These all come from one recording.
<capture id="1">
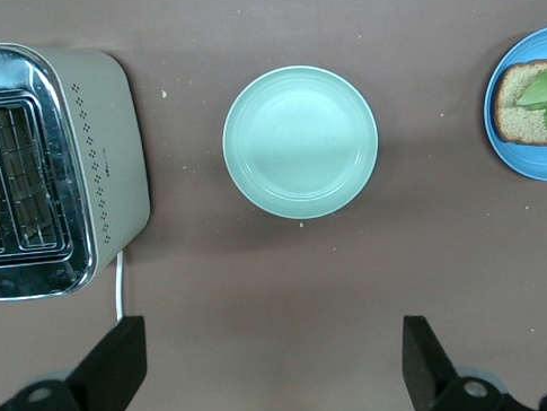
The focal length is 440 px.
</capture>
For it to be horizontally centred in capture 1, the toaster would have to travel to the right.
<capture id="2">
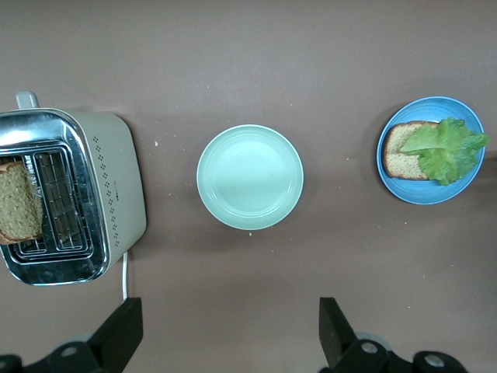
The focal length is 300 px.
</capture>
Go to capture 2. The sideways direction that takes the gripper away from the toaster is right.
